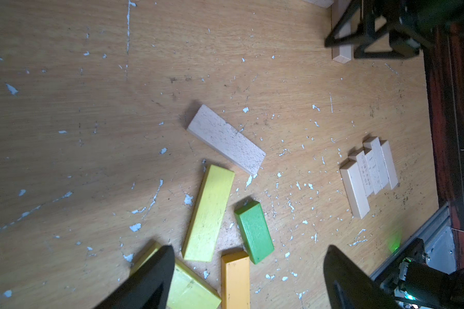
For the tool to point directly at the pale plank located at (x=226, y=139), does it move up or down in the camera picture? Up
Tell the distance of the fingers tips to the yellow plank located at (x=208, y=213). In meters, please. 0.089m
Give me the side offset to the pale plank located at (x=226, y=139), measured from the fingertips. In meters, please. Left by 0.019m
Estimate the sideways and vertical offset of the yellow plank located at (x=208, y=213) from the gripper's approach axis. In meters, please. Left by 0.036m; down by 0.040m
